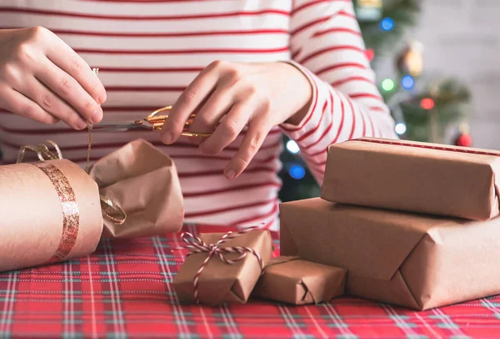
Does the width of the gold bauble at <412, 59> exceed 4 inches?
=> No
Does the width of the red and white twine at <218, 251> exceed 1 inch?
=> Yes
Length of the scissors at <147, 123>? Reply in plain English.
=> It's 4.9 inches long.
